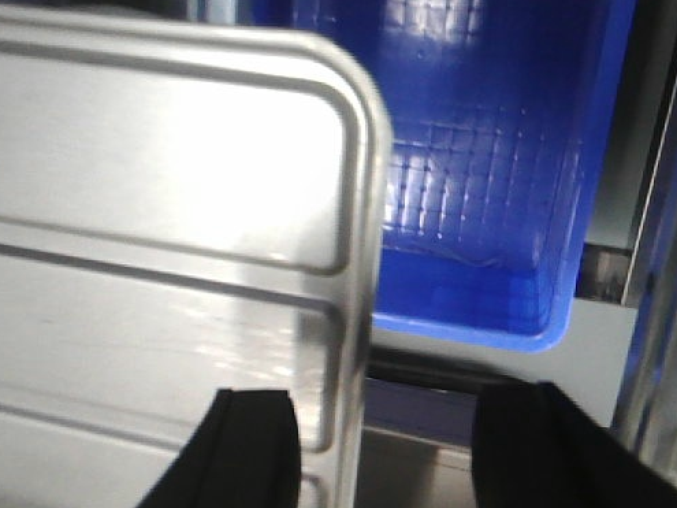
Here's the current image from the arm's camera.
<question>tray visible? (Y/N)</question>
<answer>Y.</answer>
